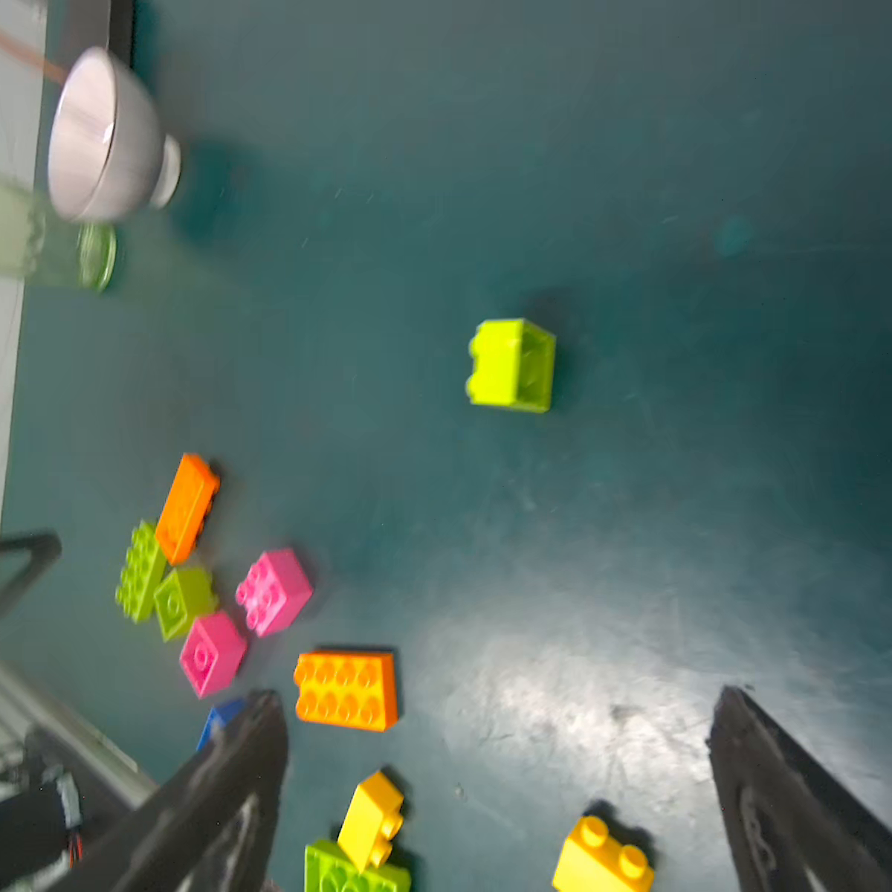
Do you know how far the fingertips are from the lime green brick near (186, 599)?
Answer:
The lime green brick near (186, 599) is 12 inches away.
Quick sanity check: is the orange brick near (344, 682) closer than 3.4 inches to the end effector tips?
Answer:
no
If the end effector travels 8 inches straight along where it's pointed, does it stop short of the pink brick near (275, 592)?
Answer:
no
Exercise: find the lateral displacement from the fingertips to the pink brick near (275, 592).
Answer:
5 inches left, approximately.
